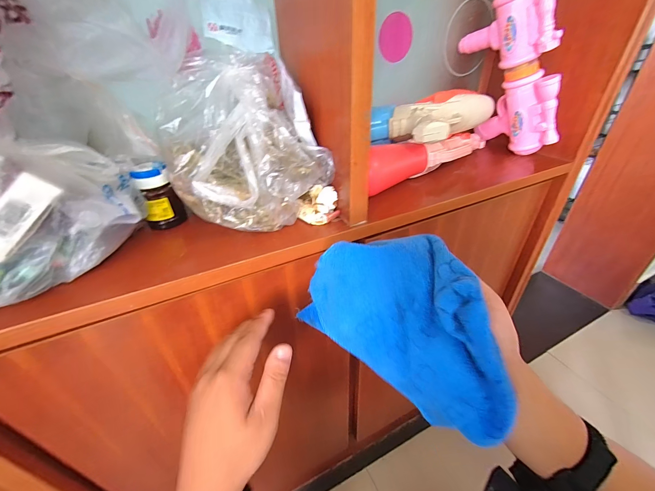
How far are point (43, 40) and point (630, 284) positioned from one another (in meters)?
1.747

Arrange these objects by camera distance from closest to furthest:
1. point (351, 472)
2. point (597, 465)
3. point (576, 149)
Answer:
point (597, 465), point (576, 149), point (351, 472)

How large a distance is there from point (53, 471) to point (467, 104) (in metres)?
0.751

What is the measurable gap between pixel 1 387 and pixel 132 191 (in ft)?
0.713

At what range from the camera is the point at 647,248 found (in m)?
1.051

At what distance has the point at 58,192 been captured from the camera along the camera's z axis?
23.7 cm

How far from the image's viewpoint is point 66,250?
25.9 centimetres

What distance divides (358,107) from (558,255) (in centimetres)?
152.7

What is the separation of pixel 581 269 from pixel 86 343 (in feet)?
5.569

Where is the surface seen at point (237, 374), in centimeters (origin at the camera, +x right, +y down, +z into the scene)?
(-7.8, 11.2, 24.8)

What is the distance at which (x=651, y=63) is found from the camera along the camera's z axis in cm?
95.1

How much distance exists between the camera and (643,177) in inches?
39.85

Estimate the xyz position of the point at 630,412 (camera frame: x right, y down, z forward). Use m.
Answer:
(0.944, 0.518, 0.888)

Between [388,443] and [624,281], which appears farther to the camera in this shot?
[624,281]

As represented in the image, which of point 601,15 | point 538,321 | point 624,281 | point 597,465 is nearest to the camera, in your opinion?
point 597,465

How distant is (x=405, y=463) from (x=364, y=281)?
2.577 ft

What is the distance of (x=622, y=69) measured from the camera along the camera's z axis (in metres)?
0.405

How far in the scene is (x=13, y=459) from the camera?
305mm

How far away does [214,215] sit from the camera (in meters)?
0.316

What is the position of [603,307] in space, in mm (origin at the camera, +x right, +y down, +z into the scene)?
(1174, 263, 1212)

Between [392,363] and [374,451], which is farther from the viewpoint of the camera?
[374,451]

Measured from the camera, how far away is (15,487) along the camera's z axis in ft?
1.042
